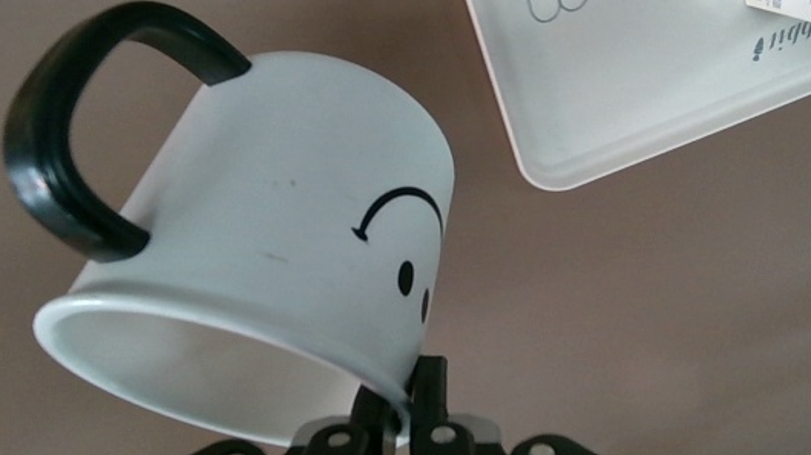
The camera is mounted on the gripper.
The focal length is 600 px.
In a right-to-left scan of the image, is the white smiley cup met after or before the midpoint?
after
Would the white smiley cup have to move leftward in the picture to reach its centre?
no
